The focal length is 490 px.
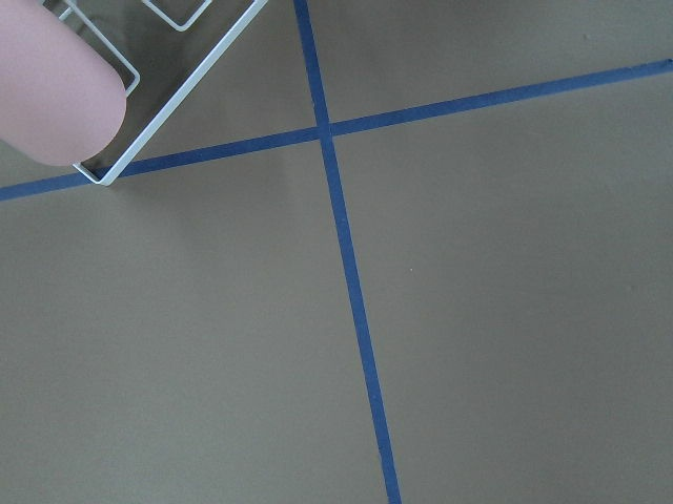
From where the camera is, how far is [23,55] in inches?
9.83

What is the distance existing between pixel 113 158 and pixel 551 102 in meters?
0.33

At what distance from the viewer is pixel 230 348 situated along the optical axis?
1.226 feet

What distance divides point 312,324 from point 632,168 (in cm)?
27.0

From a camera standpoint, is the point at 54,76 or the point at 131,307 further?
the point at 131,307

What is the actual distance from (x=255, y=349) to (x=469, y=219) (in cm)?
19.1

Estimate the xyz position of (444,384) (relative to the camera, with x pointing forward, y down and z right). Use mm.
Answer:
(374, 100, 82)

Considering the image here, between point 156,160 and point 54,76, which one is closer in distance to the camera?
point 54,76

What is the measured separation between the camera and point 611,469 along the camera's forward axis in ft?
1.23

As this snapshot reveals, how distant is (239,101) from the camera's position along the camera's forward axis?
0.37 metres

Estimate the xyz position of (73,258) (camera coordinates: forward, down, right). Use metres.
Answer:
(0.372, 0.003, -0.201)

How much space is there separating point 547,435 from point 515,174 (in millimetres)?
201

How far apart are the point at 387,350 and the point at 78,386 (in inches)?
9.39

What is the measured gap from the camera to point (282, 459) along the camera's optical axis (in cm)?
37.6

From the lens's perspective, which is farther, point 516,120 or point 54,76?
point 516,120

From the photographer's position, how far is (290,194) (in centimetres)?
37.1

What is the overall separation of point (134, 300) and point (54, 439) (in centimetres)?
12.5

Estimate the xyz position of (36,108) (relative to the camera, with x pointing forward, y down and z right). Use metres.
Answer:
(0.268, -0.081, -0.166)

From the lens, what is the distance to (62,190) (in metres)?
0.37

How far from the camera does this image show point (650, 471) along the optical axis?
375mm

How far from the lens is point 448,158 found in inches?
14.56
